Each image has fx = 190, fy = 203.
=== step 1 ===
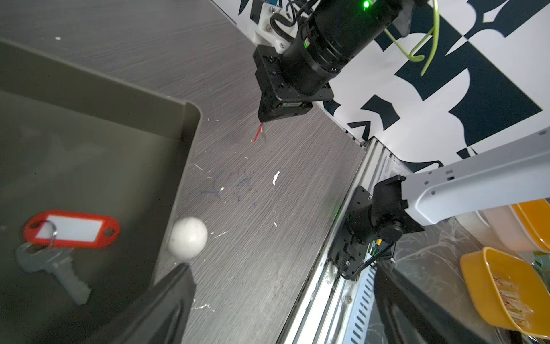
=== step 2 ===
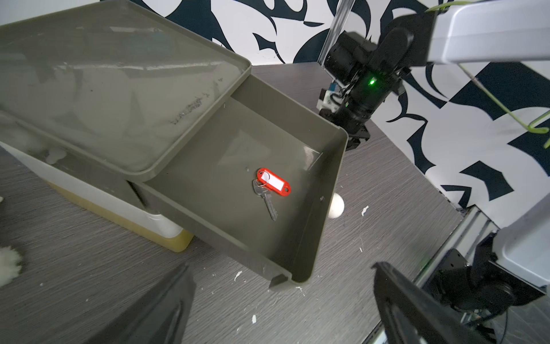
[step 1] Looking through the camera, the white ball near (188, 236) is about 13.9 centimeters away.
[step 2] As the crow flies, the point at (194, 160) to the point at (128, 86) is 9.0 centimeters.
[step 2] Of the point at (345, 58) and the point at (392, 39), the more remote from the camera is the point at (345, 58).
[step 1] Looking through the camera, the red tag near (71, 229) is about 13.5 centimeters away.
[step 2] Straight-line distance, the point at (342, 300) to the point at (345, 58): 38.2 centimeters.
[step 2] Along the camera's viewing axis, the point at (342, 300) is 33.0 centimeters out.
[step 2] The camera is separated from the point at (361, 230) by 41.8 centimeters.
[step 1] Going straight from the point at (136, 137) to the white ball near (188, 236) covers 11.4 centimeters.
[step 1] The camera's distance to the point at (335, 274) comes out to 36.5 centimeters.
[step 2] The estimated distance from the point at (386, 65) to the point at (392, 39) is 2.8 centimeters.
